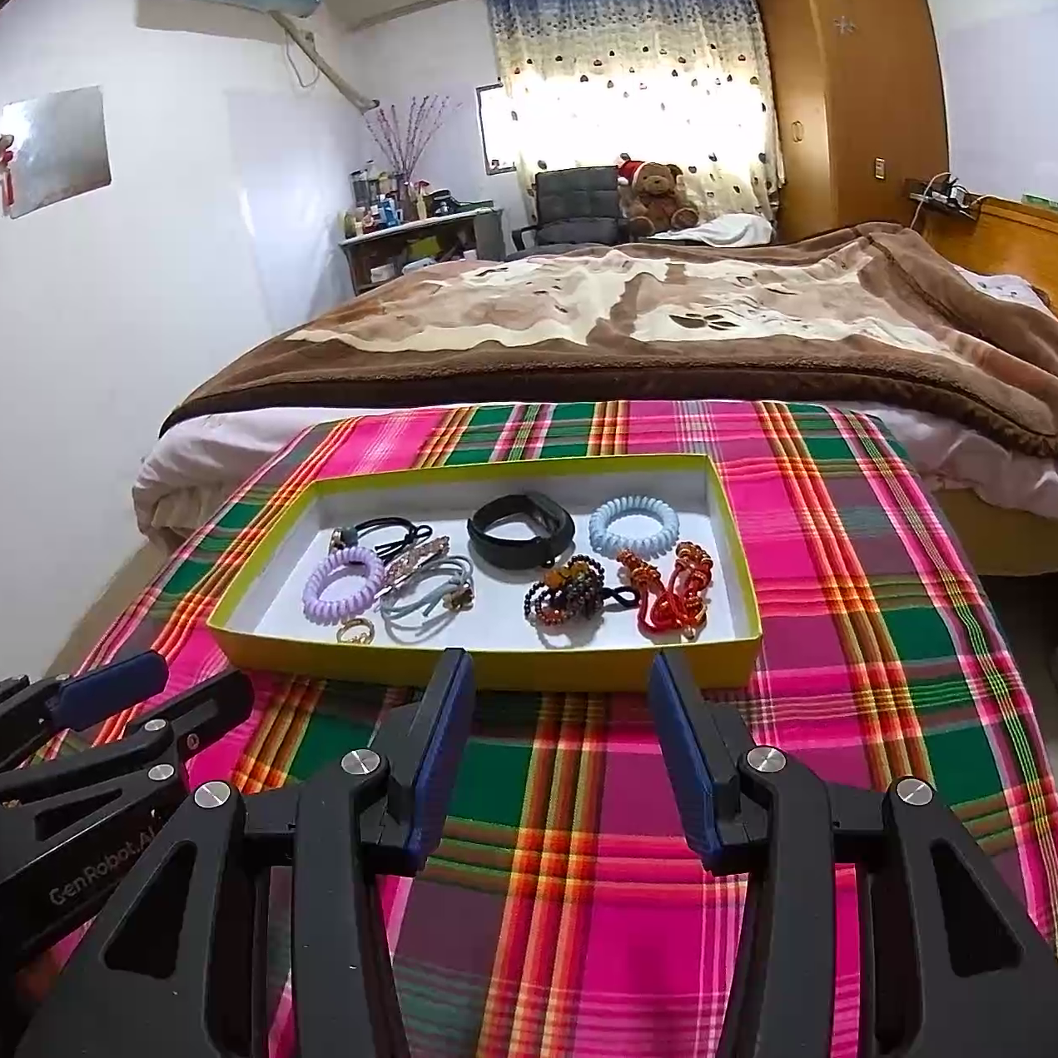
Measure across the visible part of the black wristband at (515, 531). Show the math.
True span ≈ 6.0 cm
Edge pixels: (469, 536), (574, 526)
Span in the image = sqrt((574 - 469)^2 + (536 - 526)^2) = 105 px
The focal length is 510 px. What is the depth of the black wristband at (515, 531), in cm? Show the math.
Depth = focal length * true span / span in the image = 510 * 6.0 / 105 = 29.1 cm
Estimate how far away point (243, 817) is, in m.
0.062
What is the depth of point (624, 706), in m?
0.213
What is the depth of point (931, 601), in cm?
22.5
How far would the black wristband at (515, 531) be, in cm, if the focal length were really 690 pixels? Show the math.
Depth = focal length * true span / span in the image = 690 * 6.0 / 105 = 39.4 cm
